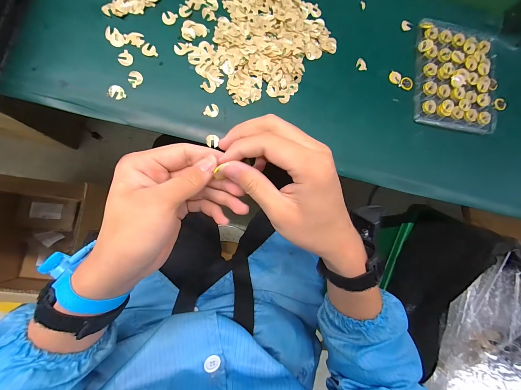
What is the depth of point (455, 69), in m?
0.359
